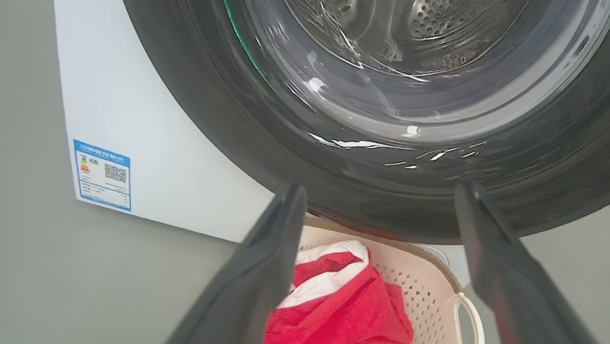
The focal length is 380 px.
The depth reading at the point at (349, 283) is 428 millimetres.
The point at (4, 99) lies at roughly 694 millimetres from the camera.
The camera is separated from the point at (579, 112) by 300 millimetres.
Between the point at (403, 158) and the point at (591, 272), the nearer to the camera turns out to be the point at (403, 158).
